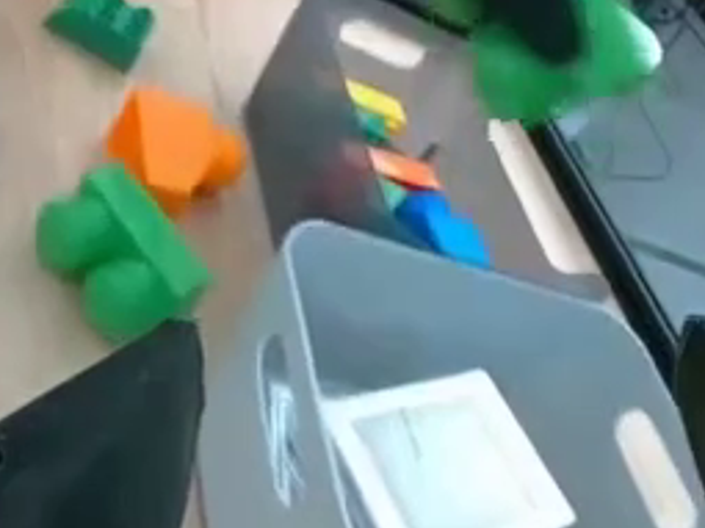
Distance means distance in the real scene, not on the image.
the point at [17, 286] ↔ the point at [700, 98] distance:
452.9 centimetres
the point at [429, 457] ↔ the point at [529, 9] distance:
15.7 centimetres
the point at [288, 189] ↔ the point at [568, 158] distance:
33.1 centimetres
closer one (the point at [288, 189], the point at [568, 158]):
the point at [288, 189]
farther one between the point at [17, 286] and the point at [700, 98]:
the point at [700, 98]
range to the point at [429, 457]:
30.4 centimetres
